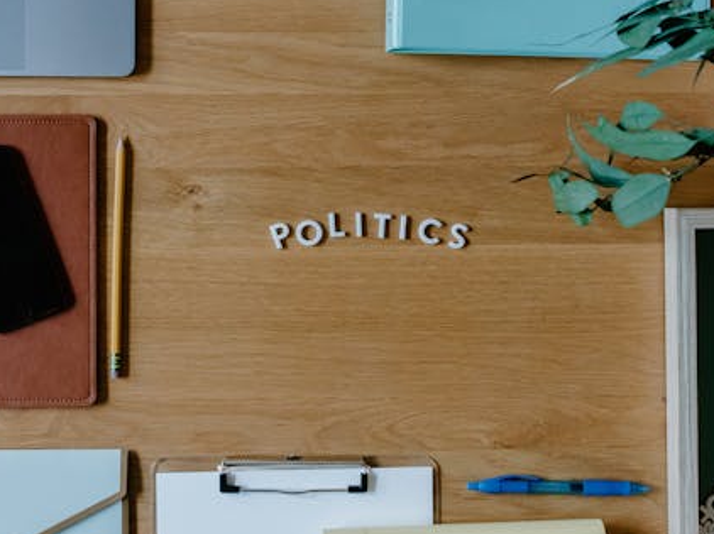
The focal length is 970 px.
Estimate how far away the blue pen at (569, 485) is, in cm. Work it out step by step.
Edge pixels: (467, 484), (650, 489)
Physical size across the line of sight ~ 13.9 cm
Size in pixels = sqrt((650 - 467)**2 + (489 - 484)**2) = 183 px
Depth = focal length * physical size / size in pixels = 970 * 13.9 / 183 = 73.7 cm
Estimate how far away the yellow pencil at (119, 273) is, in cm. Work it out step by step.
Edge pixels: (119, 138), (116, 379)
Physical size across the line of sight ~ 18.2 cm
Size in pixels = sqrt((119 - 116)**2 + (379 - 138)**2) = 241 px
Depth = focal length * physical size / size in pixels = 970 * 18.2 / 241 = 73.3 cm
